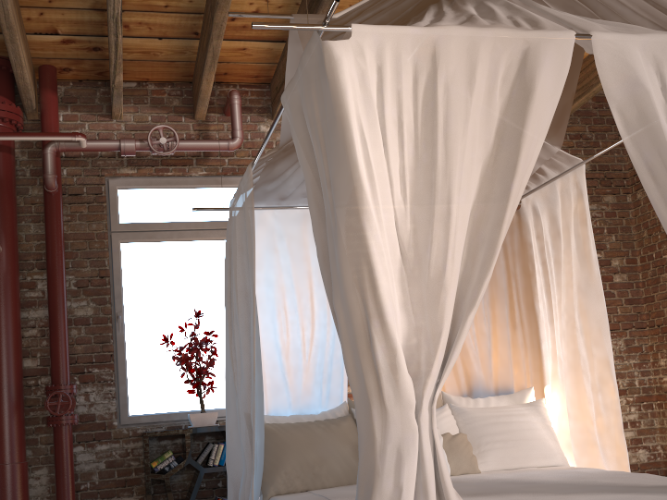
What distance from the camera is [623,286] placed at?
22.0ft

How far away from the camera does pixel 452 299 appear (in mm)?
2502

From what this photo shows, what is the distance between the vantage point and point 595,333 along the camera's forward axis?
4.39m

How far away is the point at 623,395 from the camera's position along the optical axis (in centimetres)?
652

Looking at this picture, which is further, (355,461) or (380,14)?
(355,461)

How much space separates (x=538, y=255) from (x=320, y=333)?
1423 mm

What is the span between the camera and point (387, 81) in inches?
103

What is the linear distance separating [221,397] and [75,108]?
2320 mm

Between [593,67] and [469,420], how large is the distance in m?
3.12

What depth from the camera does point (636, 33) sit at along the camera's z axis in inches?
113

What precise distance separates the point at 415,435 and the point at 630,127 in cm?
131

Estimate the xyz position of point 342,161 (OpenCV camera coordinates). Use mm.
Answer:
(26, -269, 2525)

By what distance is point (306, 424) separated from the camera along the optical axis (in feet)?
14.3

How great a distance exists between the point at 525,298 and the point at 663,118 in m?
2.40

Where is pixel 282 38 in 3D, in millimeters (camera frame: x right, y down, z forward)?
(-352, -1421, 5645)

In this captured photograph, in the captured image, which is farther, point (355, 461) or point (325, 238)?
point (355, 461)

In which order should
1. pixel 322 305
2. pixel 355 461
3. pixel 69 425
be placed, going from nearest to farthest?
pixel 355 461 < pixel 322 305 < pixel 69 425

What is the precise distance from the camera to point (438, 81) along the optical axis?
263 cm

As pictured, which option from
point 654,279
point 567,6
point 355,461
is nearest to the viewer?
point 567,6

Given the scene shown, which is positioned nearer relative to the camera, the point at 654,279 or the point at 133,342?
the point at 133,342

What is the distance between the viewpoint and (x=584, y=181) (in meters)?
4.46

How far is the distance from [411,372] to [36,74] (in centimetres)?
432

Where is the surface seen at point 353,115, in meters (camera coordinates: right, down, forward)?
(0.06, -0.40, 2.52)
